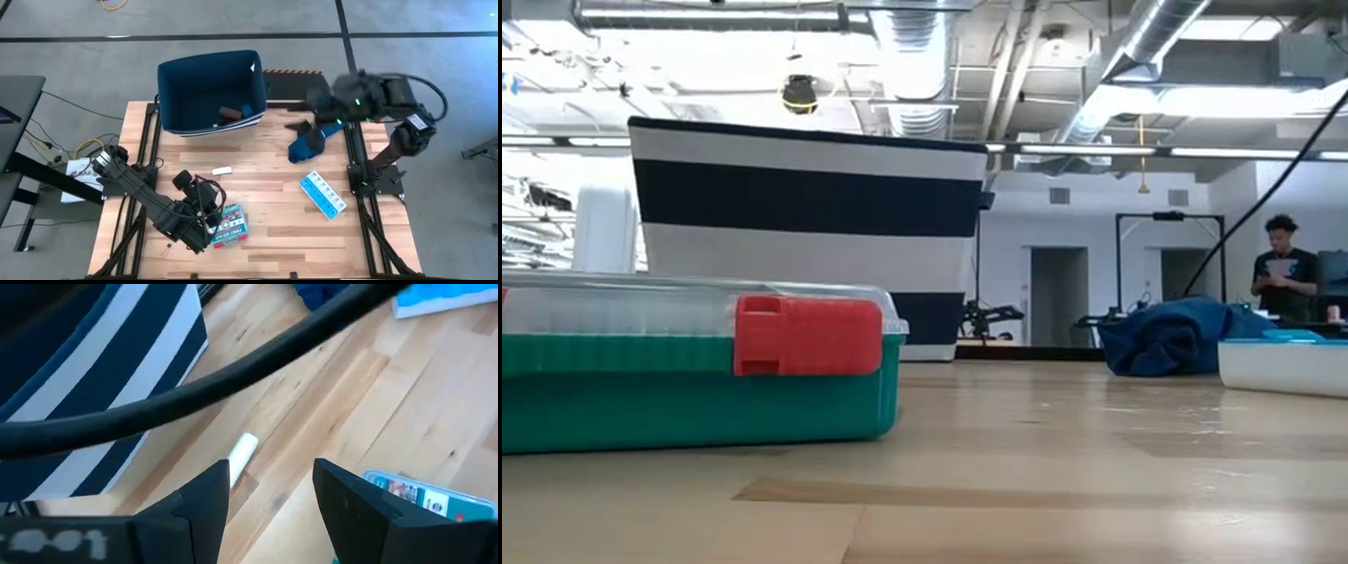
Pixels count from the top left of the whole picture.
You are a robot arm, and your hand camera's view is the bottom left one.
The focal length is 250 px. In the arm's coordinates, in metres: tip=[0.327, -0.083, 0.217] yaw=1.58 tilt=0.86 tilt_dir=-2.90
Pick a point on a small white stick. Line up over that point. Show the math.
Small white stick: at (243, 452)
Going straight down, the gripper lands at: (311, 526)
Offset right in the image ≈ -0.085 m
Offset up in the image ≈ 0.102 m
Image right, in the arm's axes = (cos(yaw), sin(yaw)) = (cos(1.58), sin(1.58)) = (-0.009, 1.000)
Image up, in the arm's axes = (-sin(yaw), cos(yaw)) = (-1.000, -0.009)
Move = offset right × image right + offset up × image up = -0.085 × (-0.009, 1.000) + 0.102 × (-1.000, -0.009) = (-0.101, -0.086) m
Goal = tip + move = (0.327, -0.083) + (-0.101, -0.086) = (0.226, -0.169) m
Distance to move = √((-0.101)² + (-0.086)²) = 0.133 m
Lined up already (within 0.02 m)? 0.133 ≥ 0.02, so no
